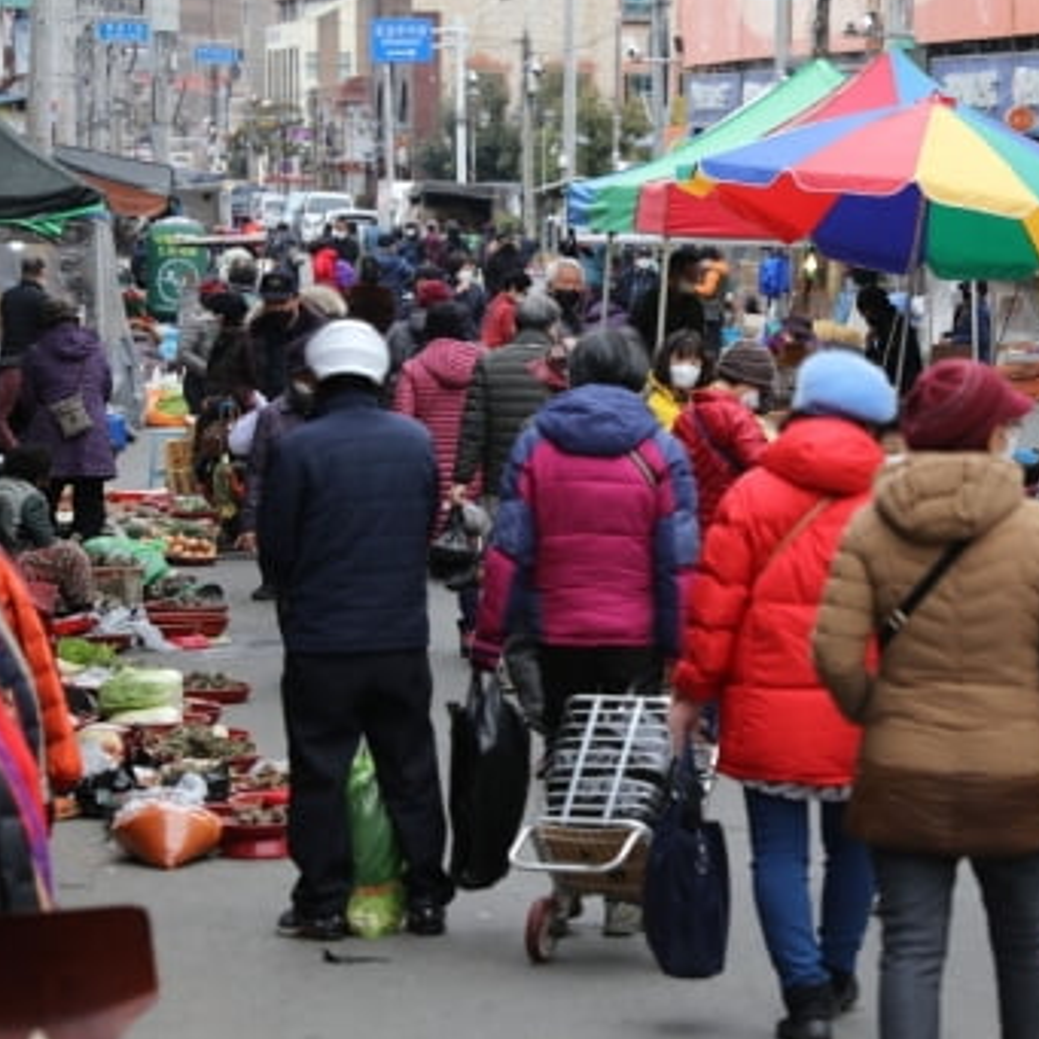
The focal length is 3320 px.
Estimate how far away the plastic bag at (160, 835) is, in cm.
1156.2
